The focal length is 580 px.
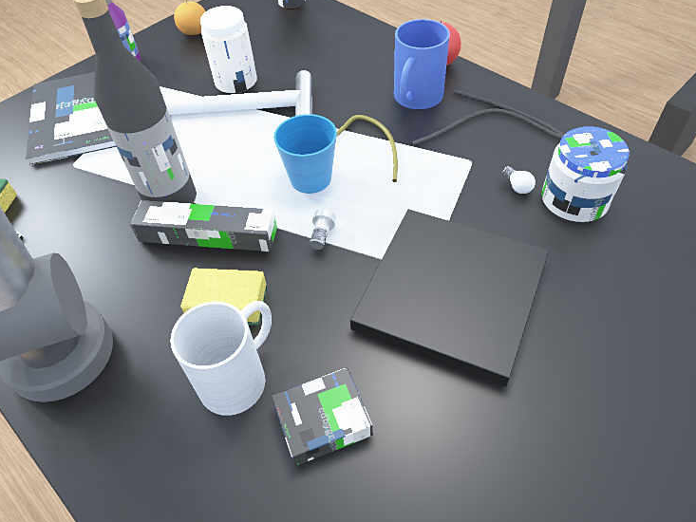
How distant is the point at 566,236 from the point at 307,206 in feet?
1.14

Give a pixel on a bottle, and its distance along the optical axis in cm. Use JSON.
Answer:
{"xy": [134, 109], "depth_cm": 66.8}

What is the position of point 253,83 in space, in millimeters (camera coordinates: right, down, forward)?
(-160, -301, 982)

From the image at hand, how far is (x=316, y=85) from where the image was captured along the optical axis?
982 mm

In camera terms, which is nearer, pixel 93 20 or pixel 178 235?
pixel 93 20

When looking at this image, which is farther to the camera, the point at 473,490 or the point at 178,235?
the point at 178,235

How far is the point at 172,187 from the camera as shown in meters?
0.77

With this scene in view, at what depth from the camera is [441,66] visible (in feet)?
2.90

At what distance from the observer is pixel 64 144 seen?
895mm

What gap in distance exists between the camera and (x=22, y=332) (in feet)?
1.86

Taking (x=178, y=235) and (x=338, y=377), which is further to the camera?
(x=178, y=235)

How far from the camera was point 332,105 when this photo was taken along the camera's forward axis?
947mm

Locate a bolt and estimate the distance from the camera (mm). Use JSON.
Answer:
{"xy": [322, 227], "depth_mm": 752}

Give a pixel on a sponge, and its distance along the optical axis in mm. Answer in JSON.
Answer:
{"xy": [225, 289], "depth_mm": 689}

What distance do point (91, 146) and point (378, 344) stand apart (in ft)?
1.83

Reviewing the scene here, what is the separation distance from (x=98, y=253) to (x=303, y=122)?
33.1cm

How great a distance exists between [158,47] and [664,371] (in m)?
0.97

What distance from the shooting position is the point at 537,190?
31.96 inches

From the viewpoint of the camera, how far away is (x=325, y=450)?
589mm

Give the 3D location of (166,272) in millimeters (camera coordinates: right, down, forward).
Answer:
(-236, 15, 751)
